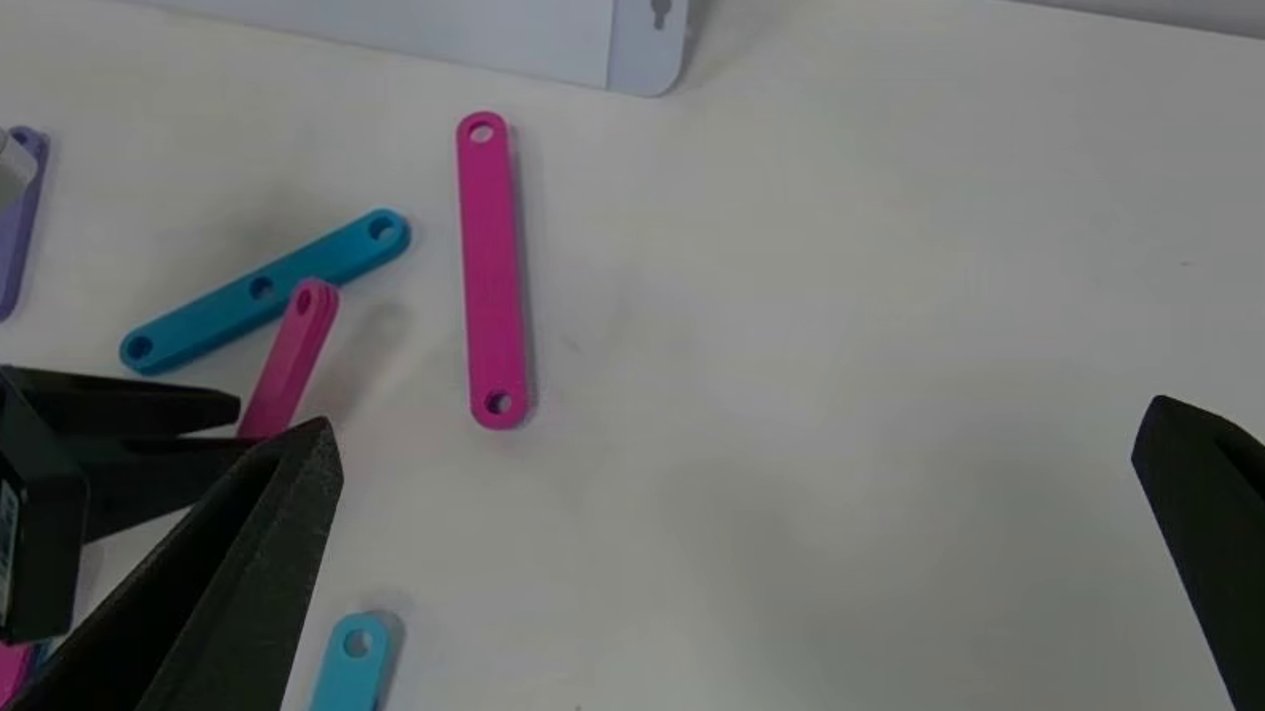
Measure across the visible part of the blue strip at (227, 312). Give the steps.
Real size ≈ 12.0 cm
Endpoints: (125, 364), (407, 223)
Apparent size = sqrt((407 - 125)^2 + (364 - 223)^2) = 315 px
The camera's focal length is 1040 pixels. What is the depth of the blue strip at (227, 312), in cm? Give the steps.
Distance = focal length * real size / apparent size = 1040 * 12.0 / 315 = 39.6 cm
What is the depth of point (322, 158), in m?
0.416
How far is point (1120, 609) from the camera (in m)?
0.335
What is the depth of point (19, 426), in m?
0.279
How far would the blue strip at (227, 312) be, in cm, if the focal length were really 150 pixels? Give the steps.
Distance = focal length * real size / apparent size = 150 * 12.0 / 315 = 5.7 cm
